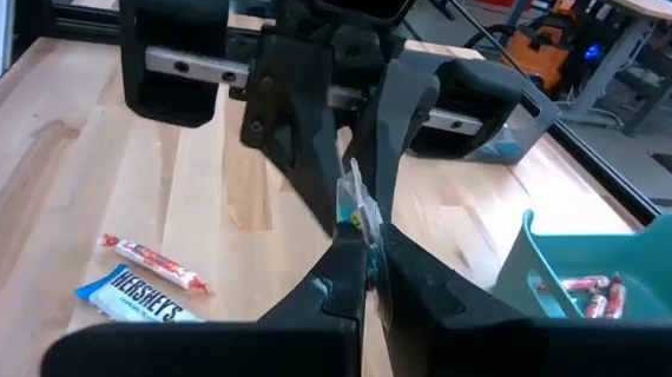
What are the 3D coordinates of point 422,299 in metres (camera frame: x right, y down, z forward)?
(0.015, 0.019, 0.066)

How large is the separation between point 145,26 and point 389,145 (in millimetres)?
108

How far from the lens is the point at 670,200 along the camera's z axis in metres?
2.227

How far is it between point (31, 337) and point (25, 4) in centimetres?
42.7

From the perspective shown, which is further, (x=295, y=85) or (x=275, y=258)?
(x=275, y=258)

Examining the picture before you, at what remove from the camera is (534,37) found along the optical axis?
8.885 ft

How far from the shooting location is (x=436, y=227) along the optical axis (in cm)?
37.9

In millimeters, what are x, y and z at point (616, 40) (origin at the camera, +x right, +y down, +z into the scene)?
(1865, -984, 2486)

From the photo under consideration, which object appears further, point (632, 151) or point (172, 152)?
point (632, 151)

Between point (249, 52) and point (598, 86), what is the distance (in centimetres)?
312.0

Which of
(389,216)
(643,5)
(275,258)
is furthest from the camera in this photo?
(643,5)

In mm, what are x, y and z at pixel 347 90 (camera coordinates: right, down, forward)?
(5, -48, 185)

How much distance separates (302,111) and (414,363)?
10.5cm

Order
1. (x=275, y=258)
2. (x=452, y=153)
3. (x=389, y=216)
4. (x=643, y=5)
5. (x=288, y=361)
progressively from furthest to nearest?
1. (x=643, y=5)
2. (x=275, y=258)
3. (x=452, y=153)
4. (x=389, y=216)
5. (x=288, y=361)

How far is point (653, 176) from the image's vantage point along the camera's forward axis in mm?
2418

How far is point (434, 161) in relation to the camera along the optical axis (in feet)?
1.529

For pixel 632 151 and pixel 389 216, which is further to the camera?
pixel 632 151

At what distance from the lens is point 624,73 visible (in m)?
2.949

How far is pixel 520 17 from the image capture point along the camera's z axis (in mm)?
3344

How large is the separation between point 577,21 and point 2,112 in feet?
11.579

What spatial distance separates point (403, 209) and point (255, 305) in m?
0.181

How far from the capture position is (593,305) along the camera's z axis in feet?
1.068

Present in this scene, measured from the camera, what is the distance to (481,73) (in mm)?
188
